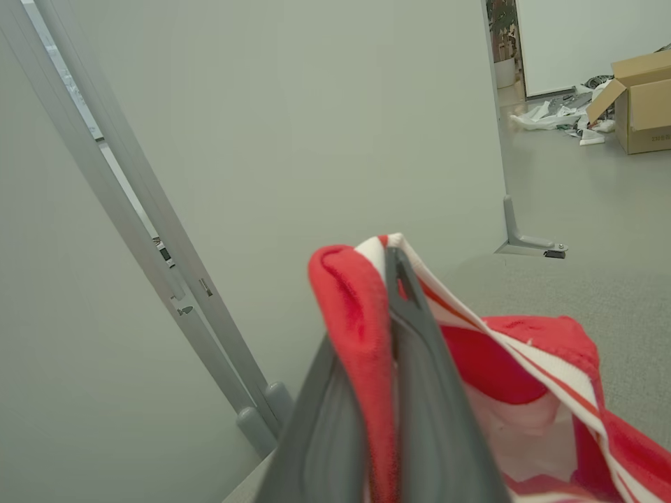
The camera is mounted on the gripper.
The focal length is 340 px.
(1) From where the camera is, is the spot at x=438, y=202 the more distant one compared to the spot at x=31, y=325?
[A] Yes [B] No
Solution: A
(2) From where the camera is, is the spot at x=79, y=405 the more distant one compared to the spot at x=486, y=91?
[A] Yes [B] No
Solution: B
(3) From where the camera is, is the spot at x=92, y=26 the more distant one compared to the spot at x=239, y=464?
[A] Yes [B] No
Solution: B
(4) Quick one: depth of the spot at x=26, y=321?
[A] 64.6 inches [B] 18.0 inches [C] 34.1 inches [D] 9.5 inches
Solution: B
